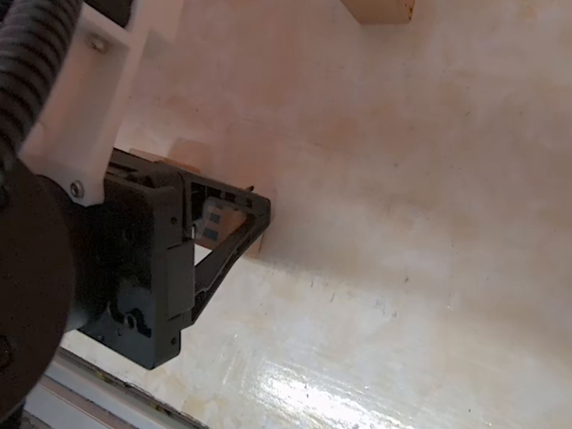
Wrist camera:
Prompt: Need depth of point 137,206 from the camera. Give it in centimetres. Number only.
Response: 18.1

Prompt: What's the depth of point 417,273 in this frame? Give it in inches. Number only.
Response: 9.4

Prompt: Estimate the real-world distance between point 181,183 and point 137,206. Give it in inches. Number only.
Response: 0.7

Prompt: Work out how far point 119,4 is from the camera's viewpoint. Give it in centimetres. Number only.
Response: 17.8

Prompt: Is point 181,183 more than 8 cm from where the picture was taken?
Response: yep

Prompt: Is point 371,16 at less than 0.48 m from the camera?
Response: yep

